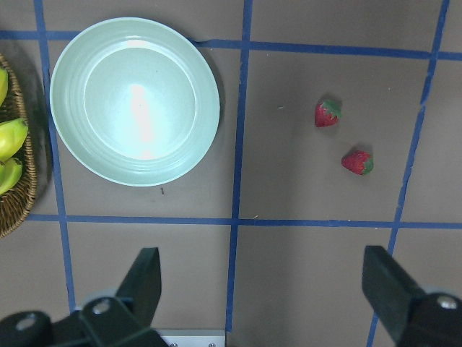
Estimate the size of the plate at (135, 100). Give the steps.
Physical span ≈ 19.5 cm
Edges: (50, 101), (219, 101)
Apparent span = 219 - 50 = 169 px
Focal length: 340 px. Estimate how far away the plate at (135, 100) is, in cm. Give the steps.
Distance = focal length * physical span / apparent span = 340 * 19.5 / 169 = 39.2 cm
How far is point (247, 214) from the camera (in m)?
0.475
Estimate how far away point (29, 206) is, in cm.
41.5
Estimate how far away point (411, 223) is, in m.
0.495
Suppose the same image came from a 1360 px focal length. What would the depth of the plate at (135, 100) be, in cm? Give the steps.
Distance = focal length * physical span / apparent span = 1360 * 19.5 / 169 = 156.9 cm
